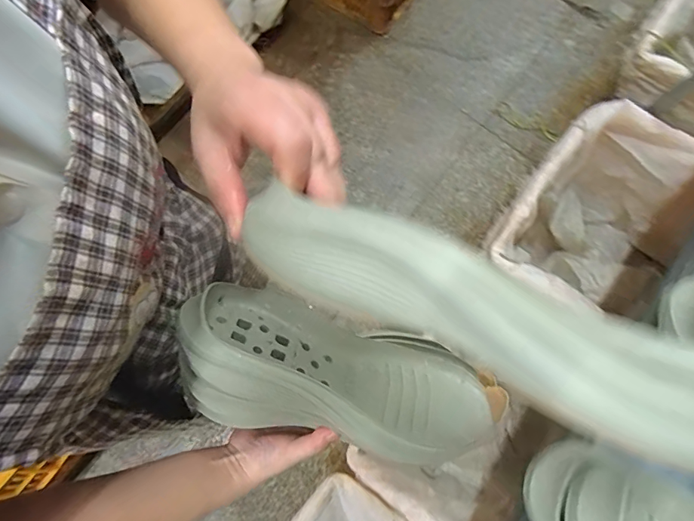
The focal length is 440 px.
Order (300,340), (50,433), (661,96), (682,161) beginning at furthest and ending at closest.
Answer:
(661,96) → (682,161) → (300,340) → (50,433)

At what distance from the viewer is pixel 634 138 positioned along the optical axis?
991 millimetres

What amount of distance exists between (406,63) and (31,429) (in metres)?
1.634

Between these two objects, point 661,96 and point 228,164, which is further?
point 661,96

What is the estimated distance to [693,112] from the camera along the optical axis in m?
1.040

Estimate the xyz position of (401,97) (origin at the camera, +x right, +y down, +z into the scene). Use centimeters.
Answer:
(19.8, -59.2, 159.3)

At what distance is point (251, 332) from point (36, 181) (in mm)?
200

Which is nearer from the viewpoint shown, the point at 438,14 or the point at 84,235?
the point at 84,235

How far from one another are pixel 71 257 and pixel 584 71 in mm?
1843

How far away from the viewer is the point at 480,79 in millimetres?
1601

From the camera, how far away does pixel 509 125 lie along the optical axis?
1542 millimetres

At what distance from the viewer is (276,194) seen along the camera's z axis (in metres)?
0.216

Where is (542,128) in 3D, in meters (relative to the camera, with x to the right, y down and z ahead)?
(0.692, -0.465, 1.554)

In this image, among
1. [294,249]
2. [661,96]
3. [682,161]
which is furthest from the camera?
[661,96]

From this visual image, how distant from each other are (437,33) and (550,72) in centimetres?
44.0

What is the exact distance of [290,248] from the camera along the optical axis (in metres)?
0.211

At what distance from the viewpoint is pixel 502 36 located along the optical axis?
1.640 meters

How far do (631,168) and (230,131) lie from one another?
43.09 inches

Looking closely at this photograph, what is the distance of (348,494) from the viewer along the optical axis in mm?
782

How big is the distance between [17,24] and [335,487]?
80.1 cm

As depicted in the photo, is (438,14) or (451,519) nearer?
(451,519)

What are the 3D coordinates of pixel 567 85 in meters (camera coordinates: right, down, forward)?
(0.799, -0.632, 1.591)

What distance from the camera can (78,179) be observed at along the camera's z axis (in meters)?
0.216
